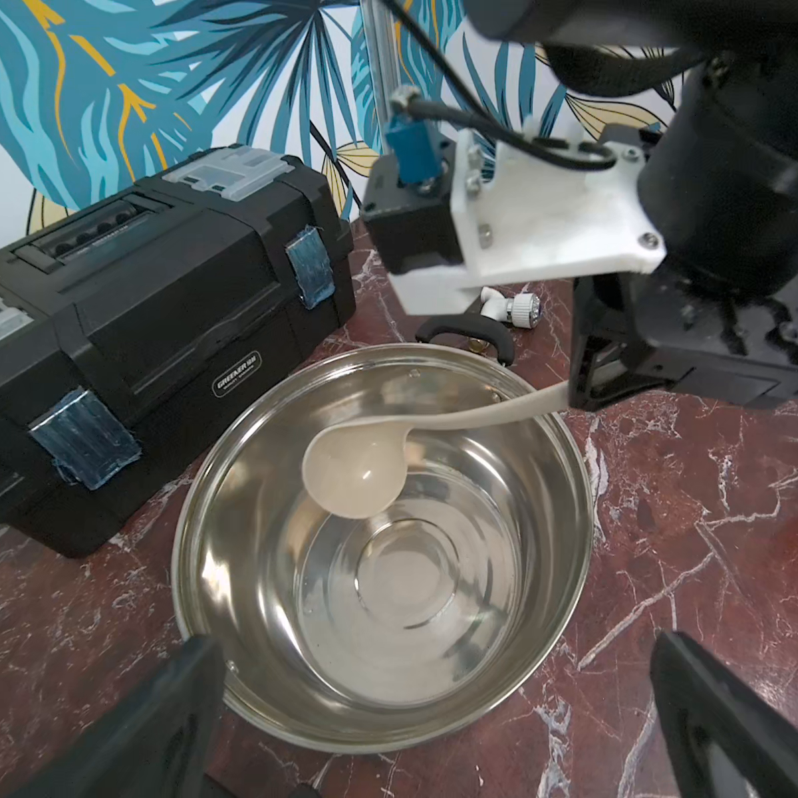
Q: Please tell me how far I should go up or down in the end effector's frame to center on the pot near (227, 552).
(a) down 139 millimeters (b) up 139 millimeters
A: (a)
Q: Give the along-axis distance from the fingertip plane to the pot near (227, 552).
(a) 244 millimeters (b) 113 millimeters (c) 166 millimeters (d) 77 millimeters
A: (c)
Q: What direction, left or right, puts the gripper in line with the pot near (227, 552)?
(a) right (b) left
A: (b)
